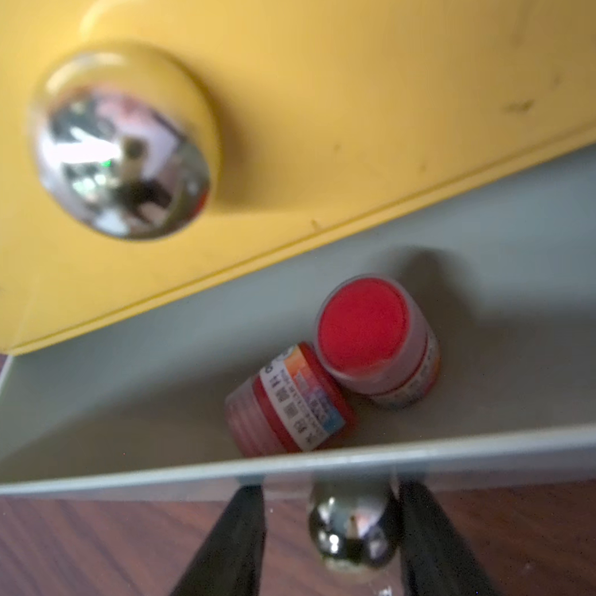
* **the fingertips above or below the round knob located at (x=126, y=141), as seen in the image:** below
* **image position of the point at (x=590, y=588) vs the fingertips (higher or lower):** lower
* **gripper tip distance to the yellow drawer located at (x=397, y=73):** 3.5 inches
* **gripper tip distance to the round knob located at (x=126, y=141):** 3.4 inches
